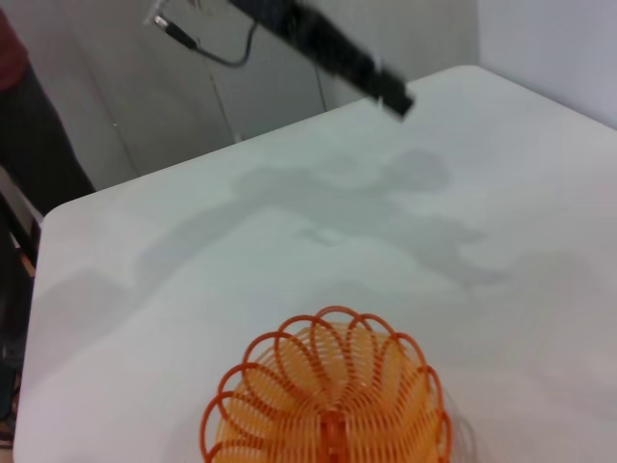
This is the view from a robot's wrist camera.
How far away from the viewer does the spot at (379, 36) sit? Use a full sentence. The spot at (379, 36) lies at roughly 1.380 m from the camera.
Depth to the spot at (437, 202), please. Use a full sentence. Judging by eye, the spot at (437, 202) is 0.570 m from the camera.
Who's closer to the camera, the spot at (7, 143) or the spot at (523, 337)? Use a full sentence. Of the spot at (7, 143) and the spot at (523, 337), the one in front from the camera's view is the spot at (523, 337).
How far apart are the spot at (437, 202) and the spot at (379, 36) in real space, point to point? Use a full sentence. The segment joining the spot at (437, 202) and the spot at (379, 36) has a length of 0.918 m.
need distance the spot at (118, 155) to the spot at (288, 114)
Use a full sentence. The real-world distance between the spot at (118, 155) and the spot at (288, 114) is approximately 0.568 m.
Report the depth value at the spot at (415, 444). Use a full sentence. Along the camera's viewing axis, the spot at (415, 444) is 0.328 m out.
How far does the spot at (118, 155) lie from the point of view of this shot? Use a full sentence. The z-distance from the camera to the spot at (118, 155) is 1.886 m.
